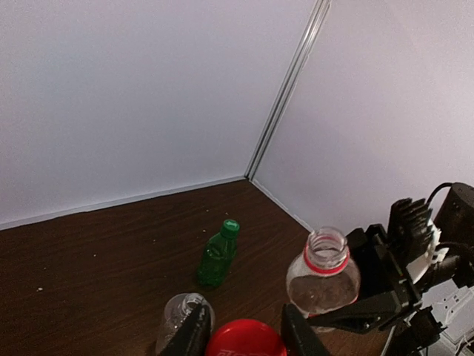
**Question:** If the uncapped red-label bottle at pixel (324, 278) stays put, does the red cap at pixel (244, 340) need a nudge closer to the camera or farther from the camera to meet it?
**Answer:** Farther

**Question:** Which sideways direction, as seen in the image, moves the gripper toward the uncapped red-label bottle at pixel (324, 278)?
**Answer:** Right

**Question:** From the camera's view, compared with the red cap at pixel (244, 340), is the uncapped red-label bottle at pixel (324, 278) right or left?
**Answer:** Right

